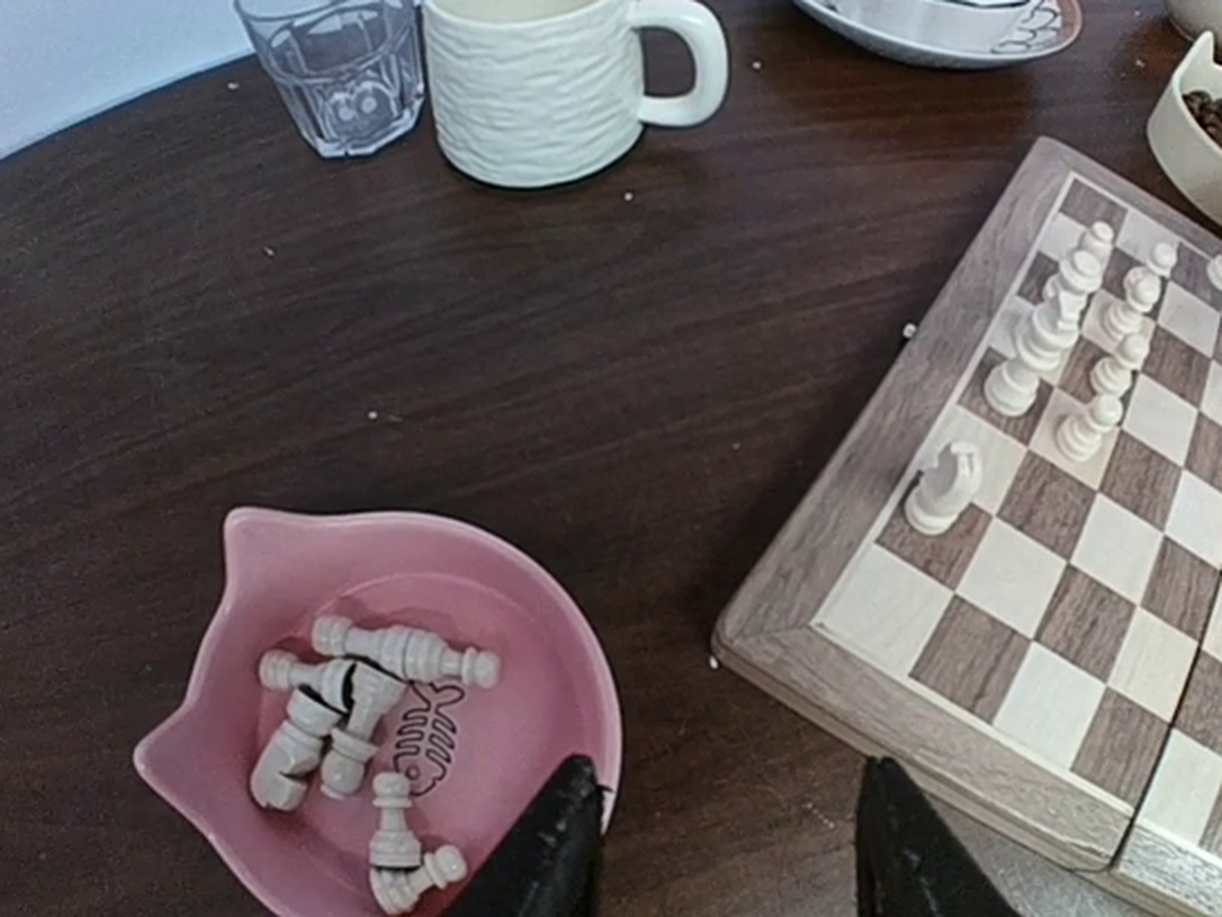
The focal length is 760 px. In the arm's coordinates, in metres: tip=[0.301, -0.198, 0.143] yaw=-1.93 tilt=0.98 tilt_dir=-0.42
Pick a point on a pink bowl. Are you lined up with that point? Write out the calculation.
Pink bowl: at (537, 660)
Where the gripper would land if it went straight down: (695, 808)
Offset right in the image ≈ -0.048 m
Offset up in the image ≈ 0.041 m
Image right, in the arm's axes = (cos(yaw), sin(yaw)) = (cos(-1.93), sin(-1.93)) = (-0.352, -0.936)
Image up, in the arm's axes = (-sin(yaw), cos(yaw)) = (0.936, -0.352)
Move = offset right · image right + offset up · image up = -0.048 · (-0.352, -0.936) + 0.041 · (0.936, -0.352) = (0.055, 0.030) m
Target = tip + move = (0.301, -0.198) + (0.055, 0.030) = (0.356, -0.168) m
Distance to move = √(0.055² + 0.030²) = 0.063 m
Lined up (within 0.02 m)? 0.063 ≥ 0.02, so no
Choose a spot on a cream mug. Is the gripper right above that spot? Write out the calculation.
Cream mug: at (550, 54)
Where the gripper would land if it went straight down: (695, 808)
Offset right in the image ≈ -0.066 m
Offset up in the image ≈ 0.248 m
Image right, in the arm's axes = (cos(yaw), sin(yaw)) = (cos(-1.93), sin(-1.93)) = (-0.352, -0.936)
Image up, in the arm's axes = (-sin(yaw), cos(yaw)) = (0.936, -0.352)
Move = offset right · image right + offset up · image up = -0.066 · (-0.352, -0.936) + 0.248 · (0.936, -0.352) = (0.255, -0.026) m
Target = tip + move = (0.301, -0.198) + (0.255, -0.026) = (0.556, -0.224) m
Distance to move = √(0.255² + (-0.026)²) = 0.256 m
Lined up (within 0.02 m)? 0.256 ≥ 0.02, so no
